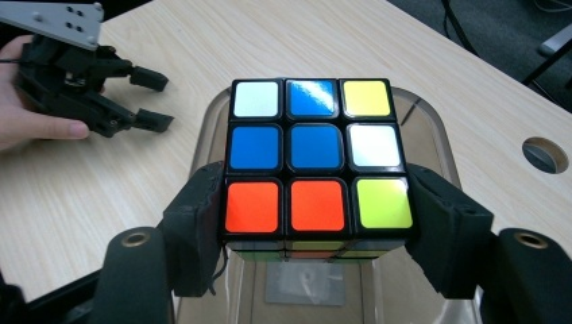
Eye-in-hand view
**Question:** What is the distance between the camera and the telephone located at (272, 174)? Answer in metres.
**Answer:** Not in the image

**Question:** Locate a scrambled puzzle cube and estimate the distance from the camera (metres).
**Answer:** (317, 162), 0.09 meters

